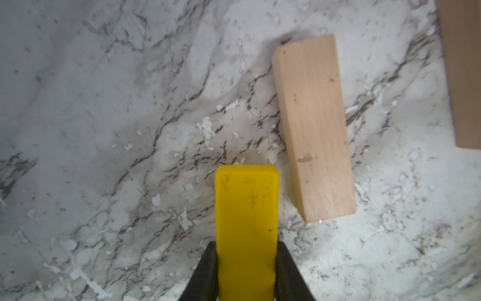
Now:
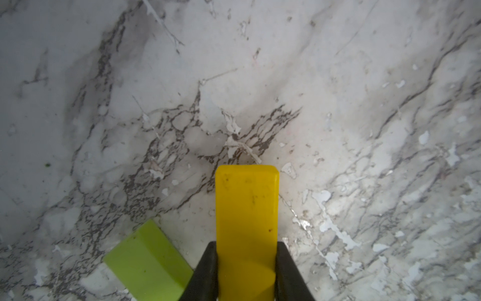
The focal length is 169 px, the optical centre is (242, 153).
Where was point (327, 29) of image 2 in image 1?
[53, 86]
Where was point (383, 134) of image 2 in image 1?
[118, 192]
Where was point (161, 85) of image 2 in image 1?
out of view
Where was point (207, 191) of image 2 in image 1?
out of view
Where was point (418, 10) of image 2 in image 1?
[135, 80]
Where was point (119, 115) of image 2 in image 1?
out of view
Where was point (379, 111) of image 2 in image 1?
[112, 170]
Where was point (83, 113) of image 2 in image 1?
out of view
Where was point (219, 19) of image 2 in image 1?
out of view
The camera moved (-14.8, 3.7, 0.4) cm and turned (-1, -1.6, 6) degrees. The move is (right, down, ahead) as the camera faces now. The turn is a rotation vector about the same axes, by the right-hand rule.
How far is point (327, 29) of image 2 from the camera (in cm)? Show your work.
Same point in image 1: (53, 86)
Lens distortion: small, but non-square pixels can throw off triangulation
Depth by eye: about 9.0 cm
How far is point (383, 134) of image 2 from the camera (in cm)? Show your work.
Same point in image 1: (118, 192)
Lens distortion: small
Corrected for the turn = (118, 192) rotated by (1, 1.6, -6) degrees = (130, 200)
Disparity in x = 130 - 383 = -253 px
Pixels from centre = 130 - 242 = -112 px
Depth = (focal length * move right - pixels from centre * move ahead) / disparity = (169 * (-14.8) - (-112) * 0.4) / (-253) = (-2501.2 - (-44.8)) / (-253) = -2456.4 / (-253) = 9.7 cm
